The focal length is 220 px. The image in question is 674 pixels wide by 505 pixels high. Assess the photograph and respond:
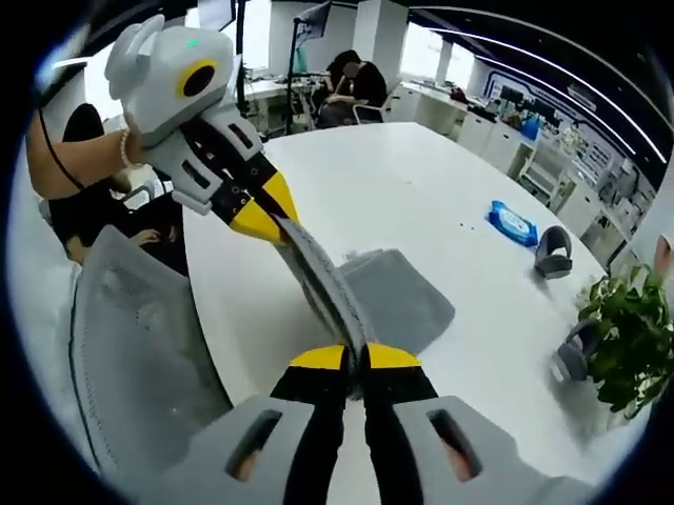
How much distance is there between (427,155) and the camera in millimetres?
781

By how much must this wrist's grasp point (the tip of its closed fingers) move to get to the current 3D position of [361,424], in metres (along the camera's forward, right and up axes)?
(0.092, 0.006, -0.176)

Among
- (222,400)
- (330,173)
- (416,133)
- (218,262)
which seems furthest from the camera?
(416,133)

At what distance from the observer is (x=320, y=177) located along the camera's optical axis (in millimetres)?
583

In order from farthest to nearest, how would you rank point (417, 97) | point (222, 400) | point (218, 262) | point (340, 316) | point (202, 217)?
point (417, 97) → point (202, 217) → point (218, 262) → point (222, 400) → point (340, 316)

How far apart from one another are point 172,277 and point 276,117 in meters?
2.90

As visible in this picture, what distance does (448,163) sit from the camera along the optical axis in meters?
0.76

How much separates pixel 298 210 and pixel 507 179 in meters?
0.90

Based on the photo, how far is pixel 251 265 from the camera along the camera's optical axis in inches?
14.62

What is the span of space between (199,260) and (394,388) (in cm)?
42.8

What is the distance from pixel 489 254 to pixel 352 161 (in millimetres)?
476

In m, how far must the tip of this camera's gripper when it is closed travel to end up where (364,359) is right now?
0.02

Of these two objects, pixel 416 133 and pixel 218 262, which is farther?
pixel 416 133

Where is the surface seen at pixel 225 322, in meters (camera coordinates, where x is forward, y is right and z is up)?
(0.295, -0.191, -0.120)

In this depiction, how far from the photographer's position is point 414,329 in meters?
0.32

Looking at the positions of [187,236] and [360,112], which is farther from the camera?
[360,112]

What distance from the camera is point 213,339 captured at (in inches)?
10.74

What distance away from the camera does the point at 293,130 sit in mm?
2328

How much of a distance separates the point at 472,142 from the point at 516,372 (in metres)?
2.75

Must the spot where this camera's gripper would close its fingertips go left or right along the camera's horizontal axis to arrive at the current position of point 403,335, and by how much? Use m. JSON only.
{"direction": "right", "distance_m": 0.072}

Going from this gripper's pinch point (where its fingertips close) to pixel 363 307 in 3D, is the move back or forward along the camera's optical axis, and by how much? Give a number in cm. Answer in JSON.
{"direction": "forward", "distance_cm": 20.8}

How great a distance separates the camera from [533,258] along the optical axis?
46.0 centimetres

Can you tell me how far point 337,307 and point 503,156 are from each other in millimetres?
2768

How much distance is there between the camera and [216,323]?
29.1 centimetres

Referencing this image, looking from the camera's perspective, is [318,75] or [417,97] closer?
[318,75]

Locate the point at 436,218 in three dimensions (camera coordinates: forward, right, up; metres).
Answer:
(0.512, 0.214, 0.067)

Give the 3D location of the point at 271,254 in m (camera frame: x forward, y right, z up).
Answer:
(0.392, -0.142, -0.015)
